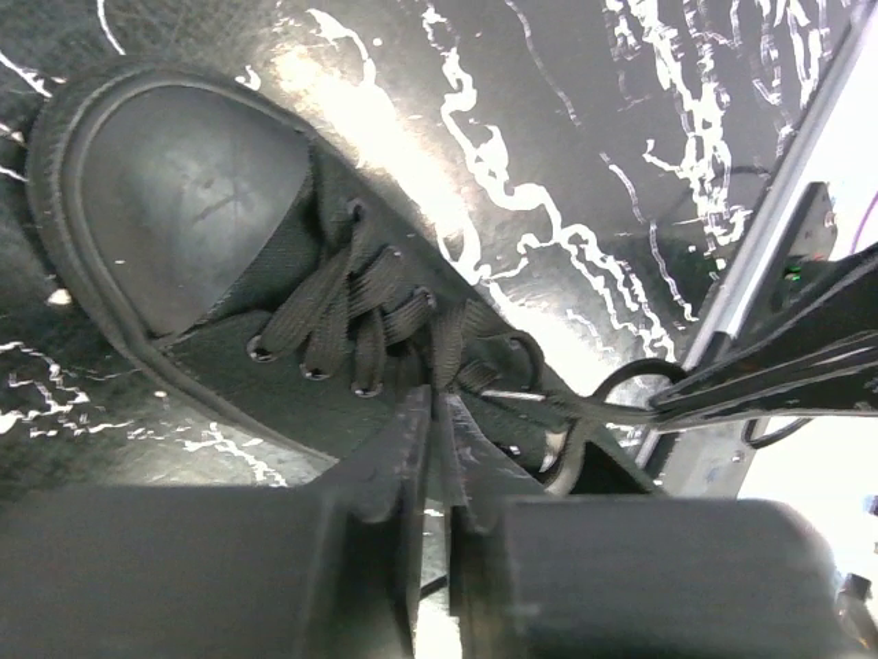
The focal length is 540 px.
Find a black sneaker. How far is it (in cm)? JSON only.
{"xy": [217, 239], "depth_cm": 13.3}
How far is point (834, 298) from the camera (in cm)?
12.1
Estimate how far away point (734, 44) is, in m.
0.34
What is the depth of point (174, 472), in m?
0.18
